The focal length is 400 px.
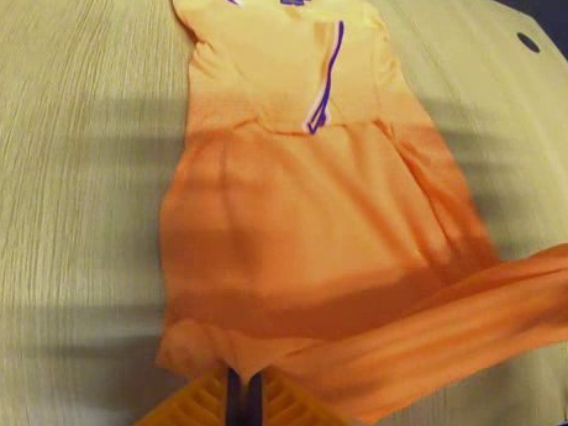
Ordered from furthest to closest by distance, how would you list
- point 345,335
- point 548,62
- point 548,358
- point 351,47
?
point 548,62, point 351,47, point 548,358, point 345,335

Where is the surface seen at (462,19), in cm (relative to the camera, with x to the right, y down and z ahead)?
(30.1, -35.5, 52.8)

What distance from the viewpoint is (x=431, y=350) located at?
174 millimetres

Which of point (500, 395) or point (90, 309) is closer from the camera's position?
point (90, 309)

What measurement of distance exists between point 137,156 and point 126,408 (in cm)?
20.6

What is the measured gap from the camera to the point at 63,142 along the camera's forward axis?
0.889ft

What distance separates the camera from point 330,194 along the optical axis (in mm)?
306

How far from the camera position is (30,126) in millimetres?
268

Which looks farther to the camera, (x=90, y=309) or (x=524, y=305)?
(x=90, y=309)

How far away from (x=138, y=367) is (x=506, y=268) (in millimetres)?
231

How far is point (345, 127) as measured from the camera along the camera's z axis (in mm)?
339

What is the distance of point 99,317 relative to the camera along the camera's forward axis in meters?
0.228

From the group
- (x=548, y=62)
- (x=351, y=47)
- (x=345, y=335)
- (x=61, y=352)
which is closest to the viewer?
(x=61, y=352)

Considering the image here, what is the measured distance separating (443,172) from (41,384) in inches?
14.76

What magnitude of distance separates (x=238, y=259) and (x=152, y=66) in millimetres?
218

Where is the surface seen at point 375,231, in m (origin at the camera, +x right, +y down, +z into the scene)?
(0.072, 0.016, 0.302)

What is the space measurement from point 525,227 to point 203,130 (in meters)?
0.336

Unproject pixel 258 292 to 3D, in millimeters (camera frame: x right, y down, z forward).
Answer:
(-16, 60, 258)

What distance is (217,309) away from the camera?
245mm

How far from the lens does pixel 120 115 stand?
29.4 cm

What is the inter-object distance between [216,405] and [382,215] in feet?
0.754

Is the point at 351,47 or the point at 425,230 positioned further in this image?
the point at 351,47

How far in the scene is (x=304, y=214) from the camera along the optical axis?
29.2cm
